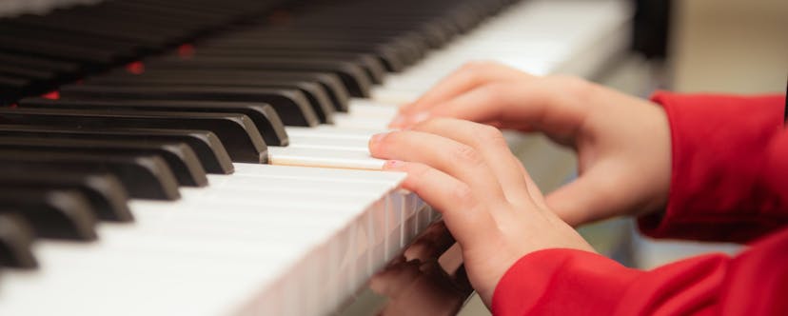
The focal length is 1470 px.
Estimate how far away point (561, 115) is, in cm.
61.6
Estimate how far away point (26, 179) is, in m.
0.44
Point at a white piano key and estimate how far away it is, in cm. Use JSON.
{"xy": [324, 158], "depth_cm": 51.7}
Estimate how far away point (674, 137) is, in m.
0.63
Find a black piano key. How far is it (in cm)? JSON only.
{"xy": [169, 106], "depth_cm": 55.3}
